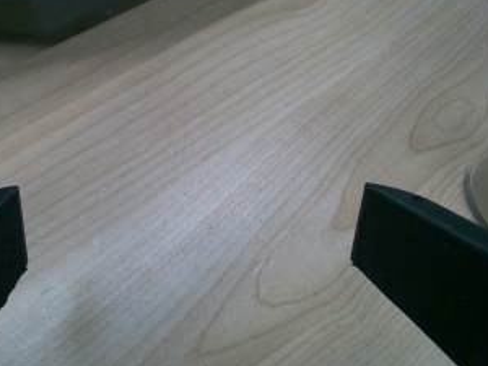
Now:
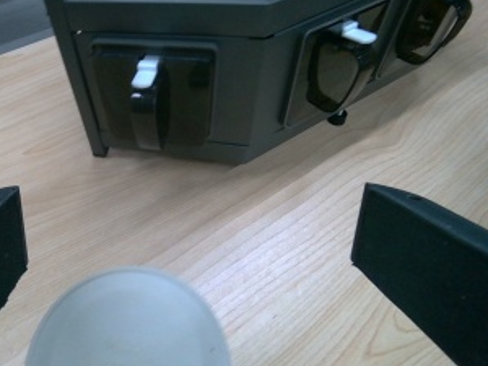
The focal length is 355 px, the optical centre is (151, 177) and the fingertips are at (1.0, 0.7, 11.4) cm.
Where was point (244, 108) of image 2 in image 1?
out of view
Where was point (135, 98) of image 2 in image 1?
out of view
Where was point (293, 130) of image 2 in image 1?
out of view
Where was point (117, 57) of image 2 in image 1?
out of view
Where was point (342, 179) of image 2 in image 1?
[216, 59]
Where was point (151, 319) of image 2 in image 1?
out of view
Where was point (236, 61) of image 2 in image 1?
out of view
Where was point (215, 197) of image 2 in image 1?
[3, 96]
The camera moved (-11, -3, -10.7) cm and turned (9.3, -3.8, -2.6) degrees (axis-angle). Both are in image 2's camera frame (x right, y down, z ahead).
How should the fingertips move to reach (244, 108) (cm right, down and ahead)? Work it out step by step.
Match in image 1: out of view, so can't triangulate
Depth ≈ 24.8 cm
Right of the camera = (x − centre x) × depth / focal length = (244 − 151) × 24.8 / 355 = 6.5 cm
Down from the camera = (y − centre y) × depth / focal length = (108 − 177) × 24.8 / 355 = -4.8 cm
Offset = (right, down, depth) − fingertips = (6.5, -4.8, 24.8) − (1.0, 0.7, 11.4) = (5.5, -5.5, 13.4) cm
If I closed now, would that point be between the fingertips? no
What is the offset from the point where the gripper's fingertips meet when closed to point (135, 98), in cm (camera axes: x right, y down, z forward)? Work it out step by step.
Match in image 1: out of view, so can't triangulate
Depth ≈ 21.1 cm
Right of the camera = (x − centre x) × depth / focal length = (135 − 151) × 21.1 / 355 = -1.0 cm
Down from the camera = (y − centre y) × depth / focal length = (98 − 177) × 21.1 / 355 = -4.7 cm
Offset = (right, down, depth) − fingertips = (-1.0, -4.7, 21.1) − (1.0, 0.7, 11.4) = (-2.0, -5.4, 9.7) cm
If I closed now, would that point be between the fingertips? no
